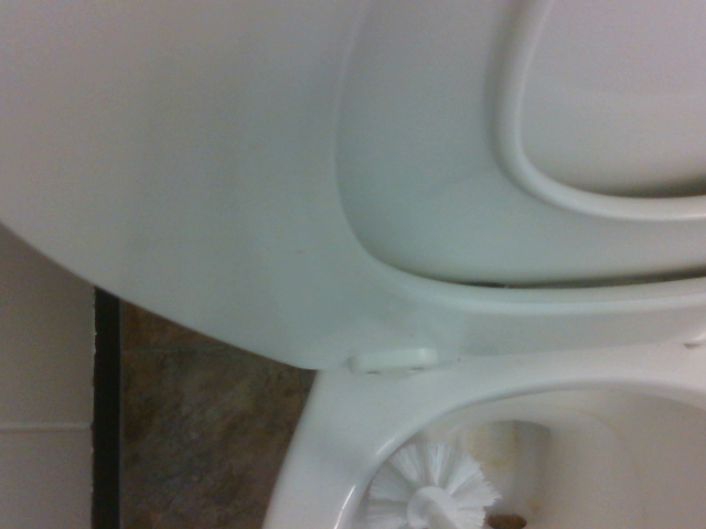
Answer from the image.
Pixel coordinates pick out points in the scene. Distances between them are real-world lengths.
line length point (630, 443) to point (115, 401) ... 429 millimetres
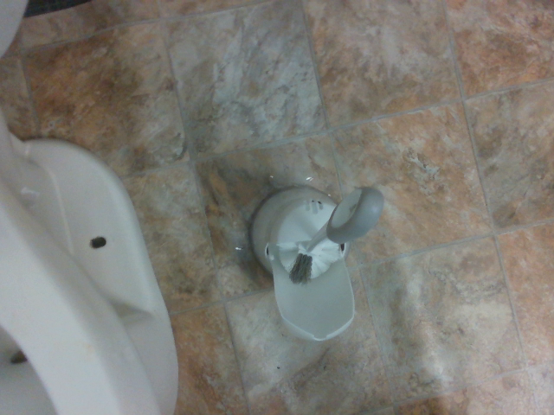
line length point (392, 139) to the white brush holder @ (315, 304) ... 276 millimetres
